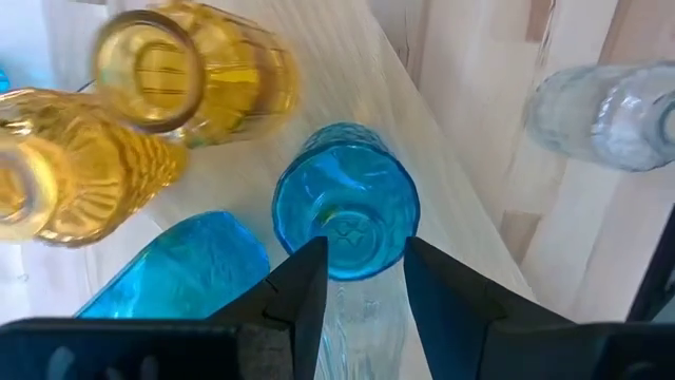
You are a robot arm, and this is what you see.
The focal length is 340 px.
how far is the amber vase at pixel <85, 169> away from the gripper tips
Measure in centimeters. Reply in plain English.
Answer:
Distance from the fingertips to the amber vase at pixel <85, 169>: 12.1 centimetres.
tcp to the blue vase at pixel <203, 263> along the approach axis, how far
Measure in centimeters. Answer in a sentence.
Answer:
The fingertips would draw level with the blue vase at pixel <203, 263> after a forward move of 4.1 centimetres.
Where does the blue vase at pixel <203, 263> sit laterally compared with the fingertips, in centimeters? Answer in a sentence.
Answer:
Compared with the fingertips, the blue vase at pixel <203, 263> sits off to the side by 7.4 centimetres left.
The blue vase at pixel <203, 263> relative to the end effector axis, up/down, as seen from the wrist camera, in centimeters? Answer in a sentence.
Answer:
In the wrist view, the vertical jog that puts the tool tip in line with the blue vase at pixel <203, 263> is 2.9 centimetres down.
